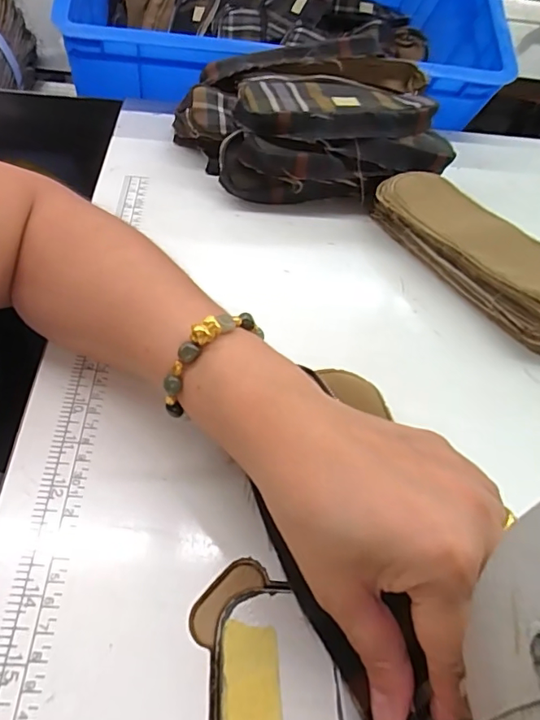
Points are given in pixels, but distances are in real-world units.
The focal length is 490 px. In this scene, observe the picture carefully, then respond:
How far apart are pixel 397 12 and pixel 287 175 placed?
538 millimetres

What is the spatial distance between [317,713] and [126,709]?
7.9 centimetres

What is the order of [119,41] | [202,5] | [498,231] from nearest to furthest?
1. [498,231]
2. [119,41]
3. [202,5]

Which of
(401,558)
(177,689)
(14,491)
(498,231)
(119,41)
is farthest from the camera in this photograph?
(119,41)

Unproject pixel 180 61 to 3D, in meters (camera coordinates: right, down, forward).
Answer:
(-0.098, -0.330, 0.493)

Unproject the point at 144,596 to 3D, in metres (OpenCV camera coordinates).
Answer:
(-0.061, 0.110, 0.241)

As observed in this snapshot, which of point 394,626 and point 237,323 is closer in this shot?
point 394,626

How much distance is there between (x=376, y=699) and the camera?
0.225 metres

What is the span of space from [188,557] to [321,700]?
8.1 cm

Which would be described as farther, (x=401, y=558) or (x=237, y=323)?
(x=237, y=323)

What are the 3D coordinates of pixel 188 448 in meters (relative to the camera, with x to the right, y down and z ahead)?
(-0.049, 0.049, 0.286)

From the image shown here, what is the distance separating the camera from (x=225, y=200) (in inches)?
17.27

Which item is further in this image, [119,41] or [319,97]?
[119,41]

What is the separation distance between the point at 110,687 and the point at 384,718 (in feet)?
0.368

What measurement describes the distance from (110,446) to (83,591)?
7.3 cm

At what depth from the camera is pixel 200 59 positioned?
1.603ft

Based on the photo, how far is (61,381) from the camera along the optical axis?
0.296 m

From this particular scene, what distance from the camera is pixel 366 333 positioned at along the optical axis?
1.273 ft

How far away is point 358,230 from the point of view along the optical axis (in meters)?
0.445

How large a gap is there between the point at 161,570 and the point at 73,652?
0.049 m

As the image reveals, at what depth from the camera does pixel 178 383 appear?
240 mm

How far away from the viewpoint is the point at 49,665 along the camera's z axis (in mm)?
216

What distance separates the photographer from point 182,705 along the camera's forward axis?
0.722 feet
